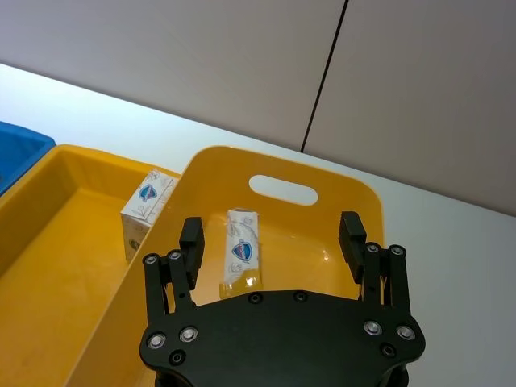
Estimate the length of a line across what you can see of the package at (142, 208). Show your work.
Real span ≈ 7.7 cm
Opposite edges: (123, 240), (164, 173)
Span in pixels = √((164 − 123)² + (240 − 173)²) = 79 px
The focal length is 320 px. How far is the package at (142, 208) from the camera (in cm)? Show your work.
Depth = focal length × real span ÷ span in pixels = 320 × 7.7 ÷ 79 = 31.2 cm
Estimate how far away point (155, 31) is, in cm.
47.9
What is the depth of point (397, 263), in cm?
14.7
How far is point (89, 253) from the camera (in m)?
0.357
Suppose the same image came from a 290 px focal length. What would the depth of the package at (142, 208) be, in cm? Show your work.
Depth = focal length × real span ÷ span in pixels = 290 × 7.7 ÷ 79 = 28.3 cm
